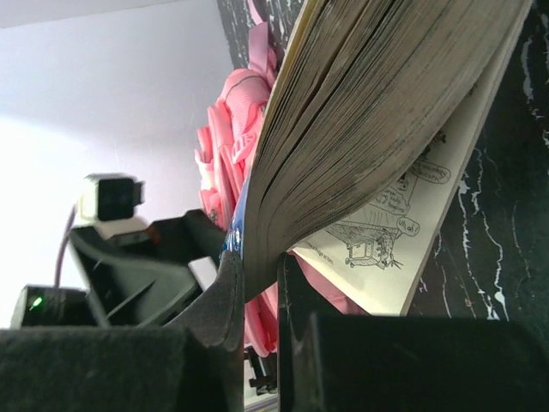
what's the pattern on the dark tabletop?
White marble-like veins on black.
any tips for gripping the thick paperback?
Grip gently, don't crease the pages.
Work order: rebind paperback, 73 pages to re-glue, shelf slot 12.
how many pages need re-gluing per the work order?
The work order lists 73 pages to re-glue.
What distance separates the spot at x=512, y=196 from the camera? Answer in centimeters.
Roughly 19.3 cm.
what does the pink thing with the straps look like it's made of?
It looks like soft fabric.
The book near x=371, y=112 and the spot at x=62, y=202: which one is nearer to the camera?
The book near x=371, y=112.
